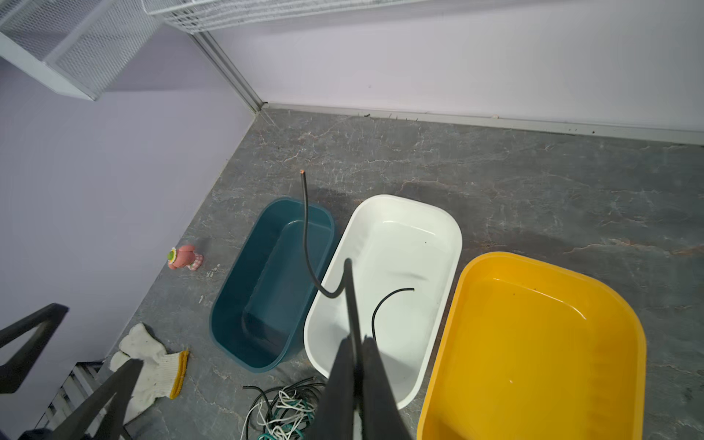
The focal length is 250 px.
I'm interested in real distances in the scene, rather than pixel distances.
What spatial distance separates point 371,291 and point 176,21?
1.595 feet

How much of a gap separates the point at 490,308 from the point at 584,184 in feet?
0.720

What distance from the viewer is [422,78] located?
461 millimetres

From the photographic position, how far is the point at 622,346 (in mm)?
242

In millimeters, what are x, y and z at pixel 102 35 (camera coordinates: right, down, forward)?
(-367, -239, 356)

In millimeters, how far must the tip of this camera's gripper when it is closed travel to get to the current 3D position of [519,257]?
271

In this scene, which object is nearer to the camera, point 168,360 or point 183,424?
point 183,424

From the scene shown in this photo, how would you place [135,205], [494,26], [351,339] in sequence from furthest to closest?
[135,205] > [494,26] > [351,339]

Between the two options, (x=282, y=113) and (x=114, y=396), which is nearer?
(x=114, y=396)

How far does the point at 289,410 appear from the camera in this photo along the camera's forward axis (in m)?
0.353

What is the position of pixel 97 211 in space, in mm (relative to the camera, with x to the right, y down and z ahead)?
(-536, 0, 510)

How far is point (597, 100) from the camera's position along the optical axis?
14.42 inches

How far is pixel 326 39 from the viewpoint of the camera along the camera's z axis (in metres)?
0.478

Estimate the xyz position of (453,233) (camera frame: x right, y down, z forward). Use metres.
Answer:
(0.131, 0.028, 0.331)

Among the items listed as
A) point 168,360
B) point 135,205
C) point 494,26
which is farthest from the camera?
point 135,205

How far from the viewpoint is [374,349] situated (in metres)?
0.085

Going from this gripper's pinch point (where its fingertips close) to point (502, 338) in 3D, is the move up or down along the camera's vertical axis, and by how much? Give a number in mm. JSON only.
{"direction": "down", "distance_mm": 100}

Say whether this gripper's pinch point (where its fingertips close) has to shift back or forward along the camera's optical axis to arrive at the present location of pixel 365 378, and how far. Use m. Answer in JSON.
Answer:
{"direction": "back", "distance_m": 0.022}

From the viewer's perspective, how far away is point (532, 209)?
364 mm

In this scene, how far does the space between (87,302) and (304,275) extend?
49.9 cm

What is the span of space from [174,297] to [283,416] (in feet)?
1.166

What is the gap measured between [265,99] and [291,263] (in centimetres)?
51.9

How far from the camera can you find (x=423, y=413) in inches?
10.12

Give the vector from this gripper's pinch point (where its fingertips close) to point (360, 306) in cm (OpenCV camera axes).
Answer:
(0.9, 8.8, 29.2)

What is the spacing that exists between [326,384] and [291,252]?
0.416 metres

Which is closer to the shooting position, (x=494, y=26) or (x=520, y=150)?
(x=494, y=26)

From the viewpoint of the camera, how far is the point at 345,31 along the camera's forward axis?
1.476ft
